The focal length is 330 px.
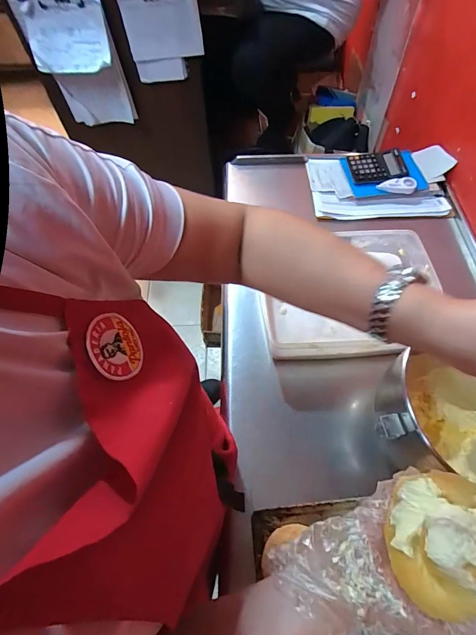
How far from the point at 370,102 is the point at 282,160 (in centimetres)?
67.5

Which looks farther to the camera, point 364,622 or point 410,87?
point 410,87

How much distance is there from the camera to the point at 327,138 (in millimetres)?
1399

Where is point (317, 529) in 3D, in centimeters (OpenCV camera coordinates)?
(7.6, 19.9, 32.1)

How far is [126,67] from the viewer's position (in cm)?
104.8

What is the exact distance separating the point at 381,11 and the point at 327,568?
1.560 meters

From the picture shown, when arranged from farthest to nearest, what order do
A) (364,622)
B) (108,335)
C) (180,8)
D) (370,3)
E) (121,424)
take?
(370,3)
(180,8)
(364,622)
(108,335)
(121,424)

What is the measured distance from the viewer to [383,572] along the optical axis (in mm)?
282

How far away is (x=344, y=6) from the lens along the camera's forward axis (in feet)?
3.587

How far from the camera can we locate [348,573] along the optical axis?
0.288 m

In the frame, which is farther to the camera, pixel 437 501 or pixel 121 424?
pixel 437 501

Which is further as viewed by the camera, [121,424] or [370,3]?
[370,3]

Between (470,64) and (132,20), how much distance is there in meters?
0.944

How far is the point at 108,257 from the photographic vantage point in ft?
0.816

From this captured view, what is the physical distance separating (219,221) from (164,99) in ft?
3.405

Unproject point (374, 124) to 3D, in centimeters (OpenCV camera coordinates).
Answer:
(56.1, -79.4, 131.9)

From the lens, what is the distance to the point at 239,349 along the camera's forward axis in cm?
67.1

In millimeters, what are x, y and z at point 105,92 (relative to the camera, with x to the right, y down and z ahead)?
(-420, -718, 1056)

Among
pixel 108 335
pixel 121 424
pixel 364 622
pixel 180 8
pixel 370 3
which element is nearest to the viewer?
pixel 121 424

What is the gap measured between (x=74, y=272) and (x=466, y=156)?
96.0cm

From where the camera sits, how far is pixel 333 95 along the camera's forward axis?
57.58 inches

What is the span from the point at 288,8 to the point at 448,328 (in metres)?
1.389

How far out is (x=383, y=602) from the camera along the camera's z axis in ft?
0.895
